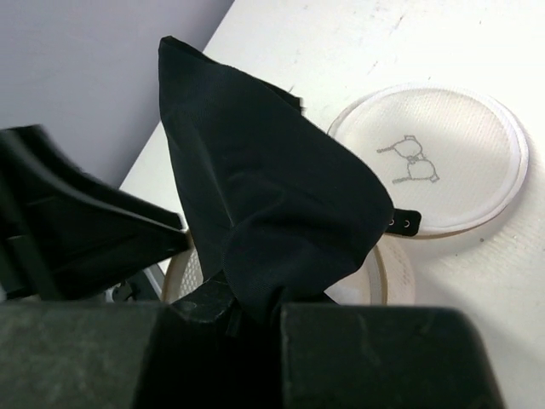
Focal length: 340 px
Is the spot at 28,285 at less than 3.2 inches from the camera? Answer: No.
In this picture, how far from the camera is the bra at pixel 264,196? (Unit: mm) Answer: I'd say 104 millimeters.
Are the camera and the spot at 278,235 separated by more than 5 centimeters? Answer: Yes.
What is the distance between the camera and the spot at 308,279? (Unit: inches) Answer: 3.5 inches.
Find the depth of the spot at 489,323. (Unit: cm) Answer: That's 25.7 centimeters.
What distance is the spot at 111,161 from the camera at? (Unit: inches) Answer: Depth: 23.8 inches.
